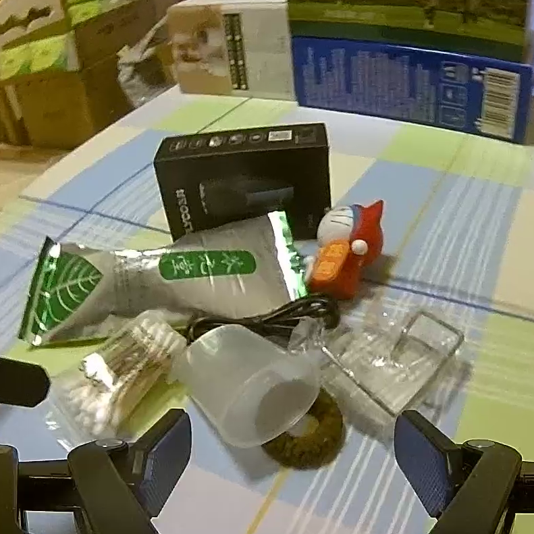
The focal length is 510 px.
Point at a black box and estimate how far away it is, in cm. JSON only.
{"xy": [220, 177], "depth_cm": 35.7}
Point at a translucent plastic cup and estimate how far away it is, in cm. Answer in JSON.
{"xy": [254, 387], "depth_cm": 23.3}
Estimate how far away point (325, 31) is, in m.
0.522
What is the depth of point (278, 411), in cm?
23.6
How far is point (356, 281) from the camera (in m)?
0.333
